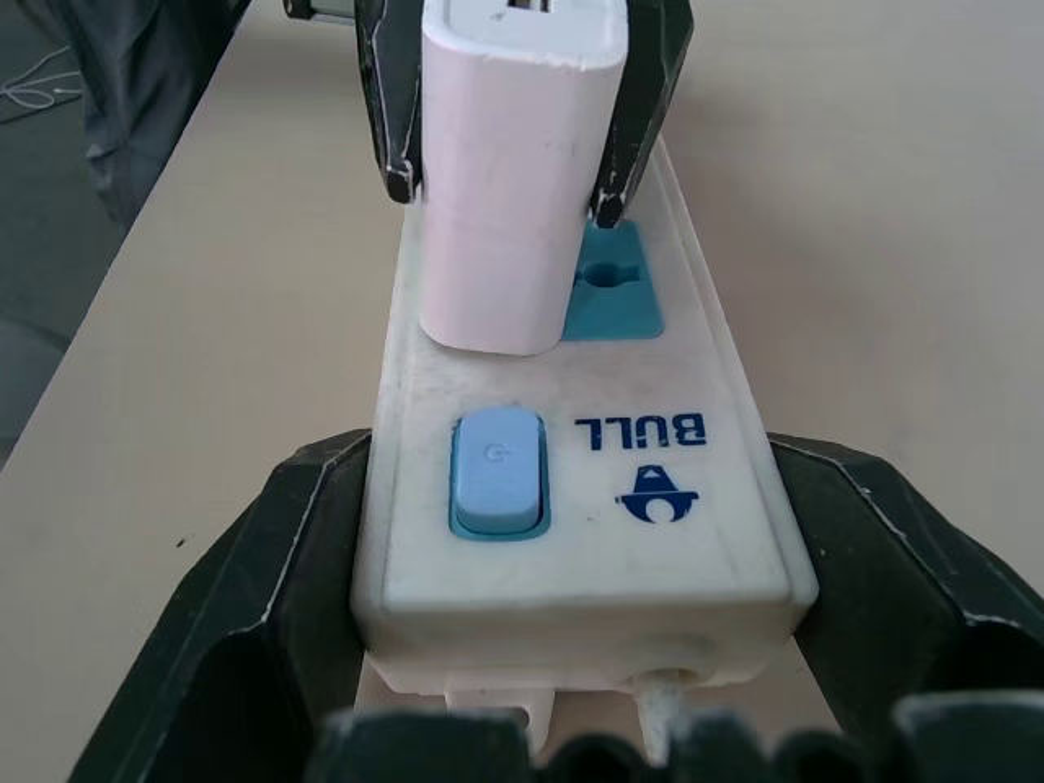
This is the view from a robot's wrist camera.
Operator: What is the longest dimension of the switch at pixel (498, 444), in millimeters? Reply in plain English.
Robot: around 17 mm
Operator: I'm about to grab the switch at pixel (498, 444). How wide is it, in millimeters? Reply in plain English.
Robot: It's about 11 mm across.
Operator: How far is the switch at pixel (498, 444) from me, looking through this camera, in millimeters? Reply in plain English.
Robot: About 83 mm.
